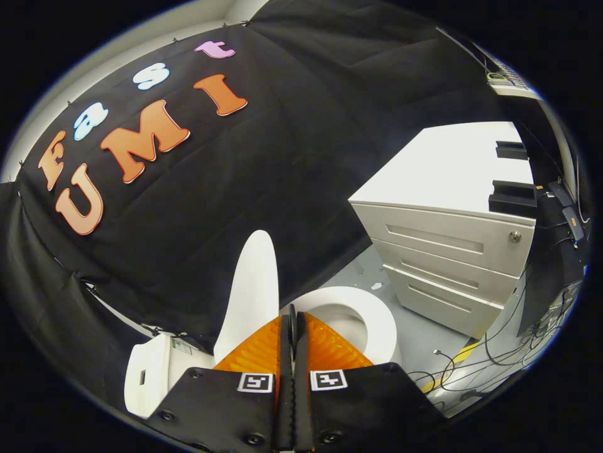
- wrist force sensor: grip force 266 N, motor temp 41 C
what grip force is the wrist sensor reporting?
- The grip force reads 266 N.
- Tell me the distance from the camera to the spot located at (371, 314). Measure in millimeters.
- 407 millimeters
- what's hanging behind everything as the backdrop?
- black fabric sheet
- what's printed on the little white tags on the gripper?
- They have black square marker patterns on them, like fiducial tags.
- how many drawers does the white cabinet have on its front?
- The cabinet has three drawers.
- Is the grey floor located at (352, 274) or is point (276, 122) the farther one from the camera?
- the grey floor located at (352, 274)
- Straight-line distance, point (193, 326) to the spot located at (371, 314)? Measure in millimeters.
- 1297 millimeters
